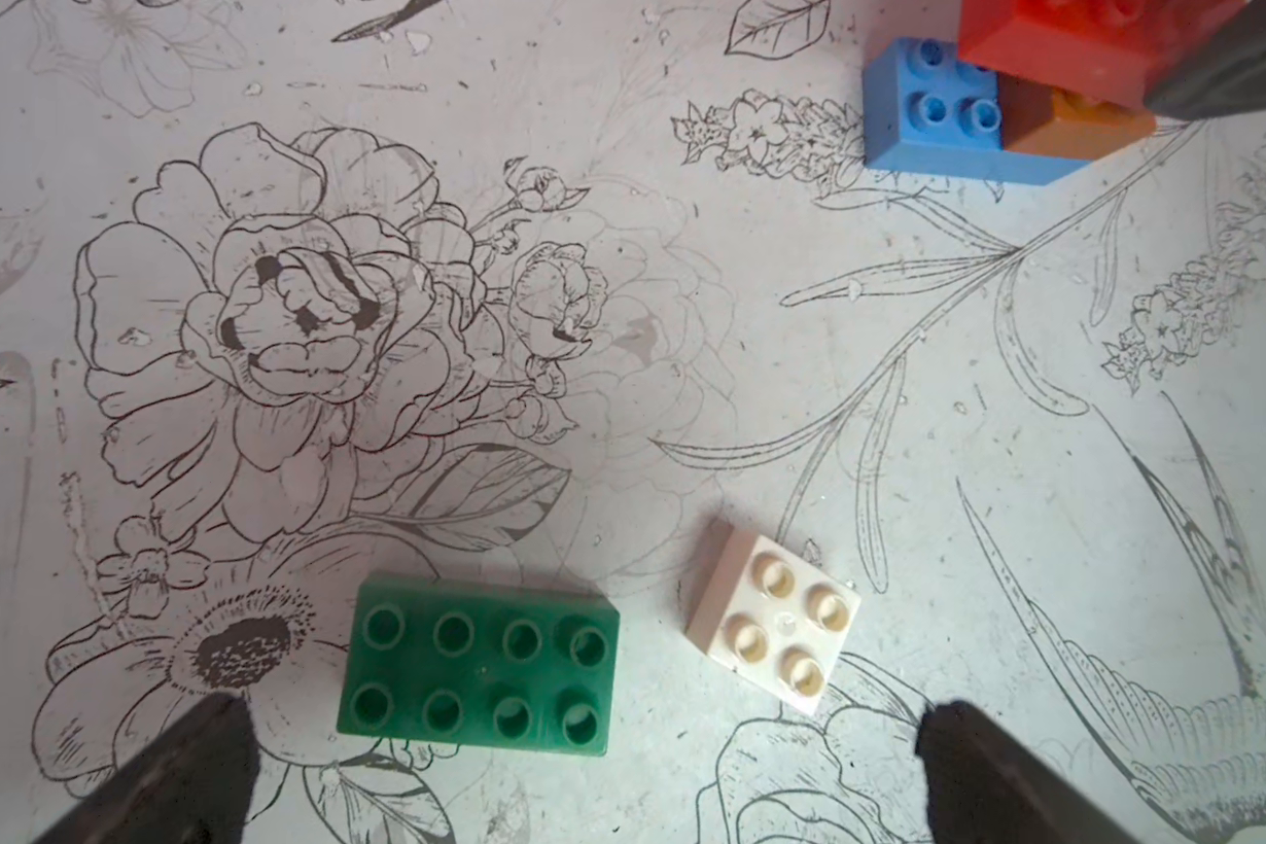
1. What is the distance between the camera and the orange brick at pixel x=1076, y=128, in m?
0.192 metres
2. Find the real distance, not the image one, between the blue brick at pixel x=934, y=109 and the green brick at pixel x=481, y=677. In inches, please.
7.5 inches
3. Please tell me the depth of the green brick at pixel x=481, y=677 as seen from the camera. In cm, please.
16.5 centimetres
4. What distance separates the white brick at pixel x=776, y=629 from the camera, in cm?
17.7 centimetres
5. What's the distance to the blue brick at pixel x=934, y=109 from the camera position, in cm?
20.2 centimetres
